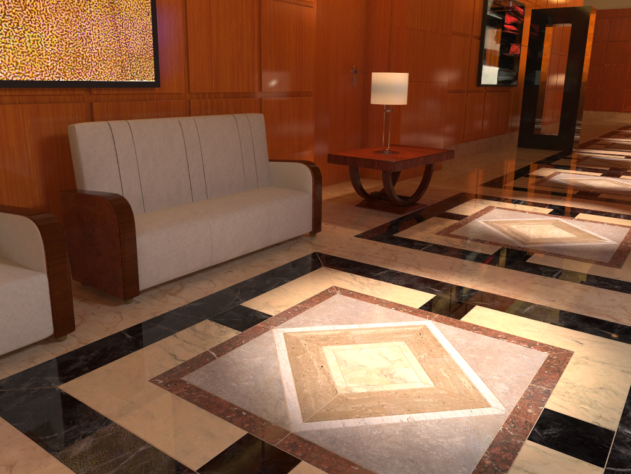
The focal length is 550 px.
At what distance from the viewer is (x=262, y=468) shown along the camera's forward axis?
1.74 metres

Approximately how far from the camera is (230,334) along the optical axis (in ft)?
8.66

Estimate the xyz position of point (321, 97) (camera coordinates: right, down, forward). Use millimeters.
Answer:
(64, -1288, 6004)

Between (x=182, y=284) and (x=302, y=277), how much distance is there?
73cm

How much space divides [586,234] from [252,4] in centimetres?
332

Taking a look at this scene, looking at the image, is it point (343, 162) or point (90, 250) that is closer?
point (90, 250)

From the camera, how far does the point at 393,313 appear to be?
9.52 feet

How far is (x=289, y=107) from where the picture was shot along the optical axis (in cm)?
499

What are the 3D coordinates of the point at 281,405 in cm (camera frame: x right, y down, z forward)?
(-13, 72, 207)

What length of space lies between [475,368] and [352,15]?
4.88 meters

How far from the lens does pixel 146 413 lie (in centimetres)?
201

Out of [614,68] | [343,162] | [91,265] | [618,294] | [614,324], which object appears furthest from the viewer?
[614,68]

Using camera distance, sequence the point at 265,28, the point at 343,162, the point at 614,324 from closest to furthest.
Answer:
the point at 614,324 → the point at 265,28 → the point at 343,162

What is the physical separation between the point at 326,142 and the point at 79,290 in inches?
143

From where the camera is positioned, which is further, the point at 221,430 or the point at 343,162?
the point at 343,162

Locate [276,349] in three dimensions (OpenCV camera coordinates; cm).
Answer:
(-18, 61, 250)

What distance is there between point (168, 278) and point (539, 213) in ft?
12.0

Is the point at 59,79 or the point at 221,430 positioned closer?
the point at 221,430

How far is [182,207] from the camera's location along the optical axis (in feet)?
11.3

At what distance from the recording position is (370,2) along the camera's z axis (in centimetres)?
642

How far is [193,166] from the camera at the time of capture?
3702 millimetres

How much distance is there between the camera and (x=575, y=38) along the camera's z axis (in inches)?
376

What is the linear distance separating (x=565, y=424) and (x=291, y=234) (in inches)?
93.4
